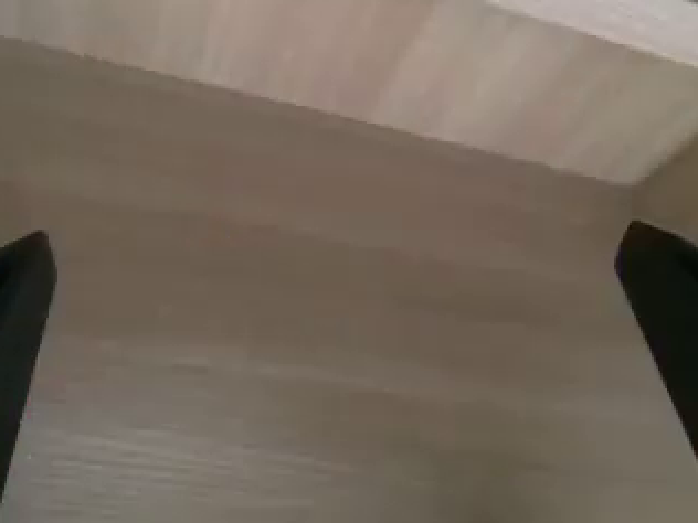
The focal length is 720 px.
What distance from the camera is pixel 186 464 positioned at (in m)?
0.390

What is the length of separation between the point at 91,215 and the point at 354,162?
20.2 centimetres

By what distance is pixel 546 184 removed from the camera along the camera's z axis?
62.4 centimetres

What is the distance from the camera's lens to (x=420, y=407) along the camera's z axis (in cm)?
47.0

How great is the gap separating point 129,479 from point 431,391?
203 millimetres

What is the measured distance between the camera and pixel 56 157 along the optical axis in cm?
44.6

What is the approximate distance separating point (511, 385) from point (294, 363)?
6.25 inches

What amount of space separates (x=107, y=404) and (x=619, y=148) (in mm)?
458

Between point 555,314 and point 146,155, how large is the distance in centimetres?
32.0

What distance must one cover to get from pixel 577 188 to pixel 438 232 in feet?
0.528

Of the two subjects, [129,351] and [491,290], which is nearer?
[129,351]

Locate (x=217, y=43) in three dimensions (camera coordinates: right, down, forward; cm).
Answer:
(-9.0, -15.0, 49.2)

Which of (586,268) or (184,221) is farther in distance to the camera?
(586,268)

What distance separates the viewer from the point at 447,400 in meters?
0.480

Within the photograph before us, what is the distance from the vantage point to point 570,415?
0.518 m

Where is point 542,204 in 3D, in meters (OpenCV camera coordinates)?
(0.156, -0.047, 0.610)

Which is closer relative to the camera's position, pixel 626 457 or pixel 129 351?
pixel 129 351

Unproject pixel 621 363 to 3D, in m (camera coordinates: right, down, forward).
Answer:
(0.204, 0.077, 0.563)

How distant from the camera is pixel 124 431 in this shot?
38.4cm

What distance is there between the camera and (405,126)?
577 mm

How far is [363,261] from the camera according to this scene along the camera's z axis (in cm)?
50.6
